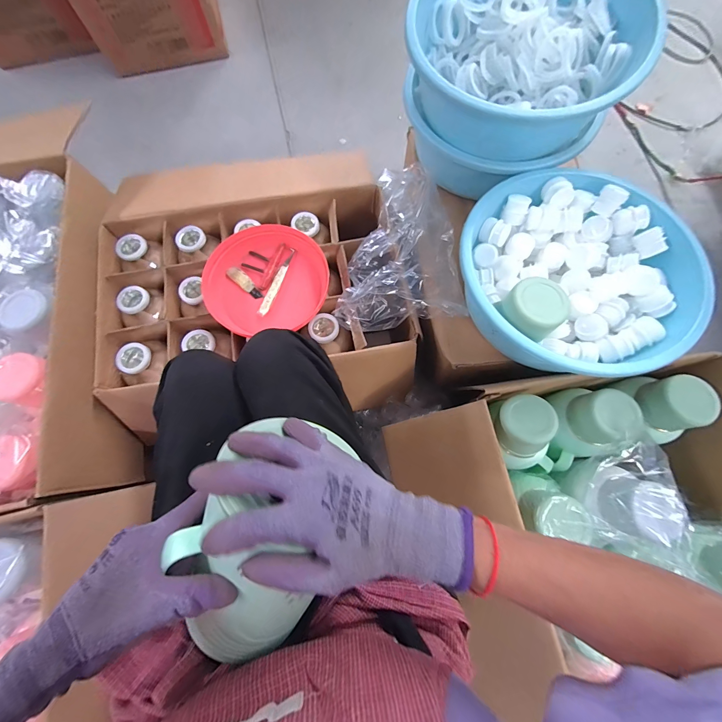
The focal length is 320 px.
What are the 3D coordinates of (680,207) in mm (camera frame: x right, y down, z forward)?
(1004, -482, 1008)

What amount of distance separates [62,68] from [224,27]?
22.88 inches

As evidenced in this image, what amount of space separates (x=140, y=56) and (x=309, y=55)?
1.854ft

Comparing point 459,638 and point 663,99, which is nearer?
point 459,638

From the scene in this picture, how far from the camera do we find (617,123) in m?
1.039

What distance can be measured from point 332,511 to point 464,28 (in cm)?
78.9

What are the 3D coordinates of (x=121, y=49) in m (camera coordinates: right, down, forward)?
(-0.772, -1.006, 1.033)

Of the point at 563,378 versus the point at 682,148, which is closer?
the point at 563,378

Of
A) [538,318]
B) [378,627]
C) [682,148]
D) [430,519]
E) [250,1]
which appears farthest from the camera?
[250,1]

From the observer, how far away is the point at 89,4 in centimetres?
93.5

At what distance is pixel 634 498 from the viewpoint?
18.84 inches

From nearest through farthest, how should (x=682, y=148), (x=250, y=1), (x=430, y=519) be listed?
(x=430, y=519) → (x=682, y=148) → (x=250, y=1)

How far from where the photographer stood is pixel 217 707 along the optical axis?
9.70 inches

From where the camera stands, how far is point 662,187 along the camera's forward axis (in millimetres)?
1016

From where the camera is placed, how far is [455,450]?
527mm

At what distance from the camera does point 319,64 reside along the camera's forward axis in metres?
1.179

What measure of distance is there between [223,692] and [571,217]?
2.449 ft

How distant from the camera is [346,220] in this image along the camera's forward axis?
0.725 m

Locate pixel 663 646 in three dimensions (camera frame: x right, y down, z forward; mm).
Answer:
(182, 172, 193)

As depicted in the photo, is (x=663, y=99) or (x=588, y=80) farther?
(x=663, y=99)

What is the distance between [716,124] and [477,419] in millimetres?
1398

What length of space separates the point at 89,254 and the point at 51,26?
105.5 cm

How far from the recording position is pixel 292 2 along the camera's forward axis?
1.250m
